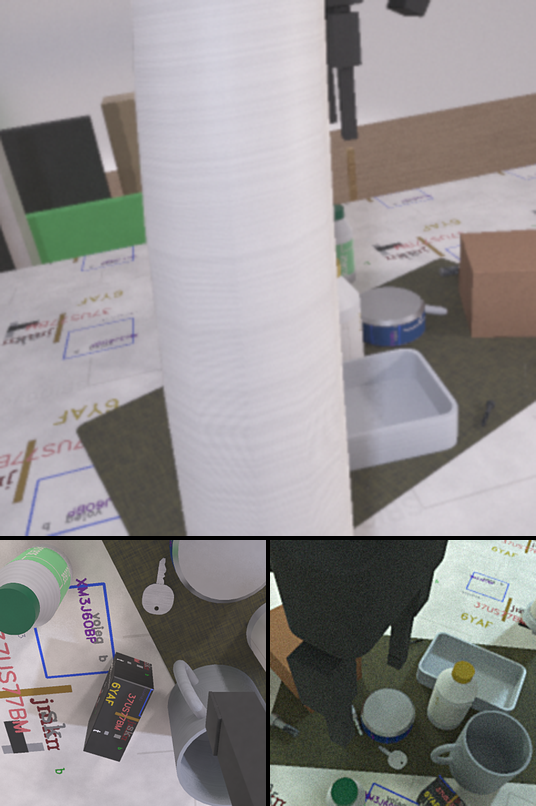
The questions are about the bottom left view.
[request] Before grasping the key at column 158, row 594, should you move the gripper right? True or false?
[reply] True.
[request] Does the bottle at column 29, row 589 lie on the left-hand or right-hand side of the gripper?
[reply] For the bottle at column 29, row 589, it's left.
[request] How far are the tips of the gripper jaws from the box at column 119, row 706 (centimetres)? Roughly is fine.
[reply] Something like 20 cm.
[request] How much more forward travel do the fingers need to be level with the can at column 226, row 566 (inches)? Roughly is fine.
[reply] It's 7 in.
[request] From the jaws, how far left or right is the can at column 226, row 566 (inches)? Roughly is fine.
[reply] Something like 3 in to the right.
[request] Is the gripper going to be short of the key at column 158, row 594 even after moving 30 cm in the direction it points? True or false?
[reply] False.
